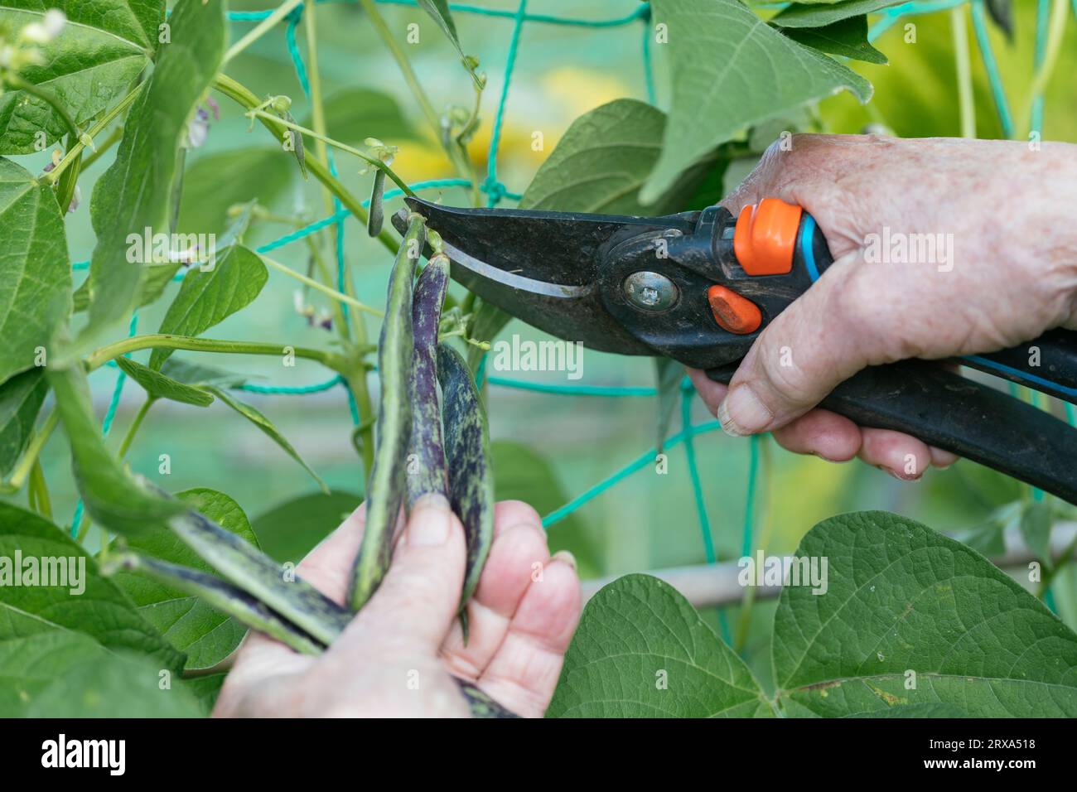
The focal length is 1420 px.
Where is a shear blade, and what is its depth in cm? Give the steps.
Location: (539, 264)
Edges: (393, 217), (652, 350)
Size in pixels = √((652 - 393)² + (350 - 217)²) = 291 px
Real size ≈ 8.2 cm
Distance from the camera = focal length × real size / size in pixels = 1420 × 8.2 / 291 = 40.0 cm
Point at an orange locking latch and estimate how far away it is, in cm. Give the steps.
Location: (767, 236)
Edges: (755, 274), (779, 198)
Size in pixels = √((779 - 755)² + (274 - 198)²) = 80 px
Real size ≈ 2.1 cm
Distance from the camera = focal length × real size / size in pixels = 1420 × 2.1 / 80 = 37.3 cm
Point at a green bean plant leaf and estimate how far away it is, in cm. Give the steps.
Location: (652, 660)
Edges: (570, 645), (761, 691)
Size in pixels = √((761 - 570)² + (691 - 645)²) = 196 px
Real size ≈ 5.6 cm
Distance from the camera = focal length × real size / size in pixels = 1420 × 5.6 / 196 = 40.6 cm
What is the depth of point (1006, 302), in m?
0.364
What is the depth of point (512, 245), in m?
0.397
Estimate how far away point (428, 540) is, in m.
0.323
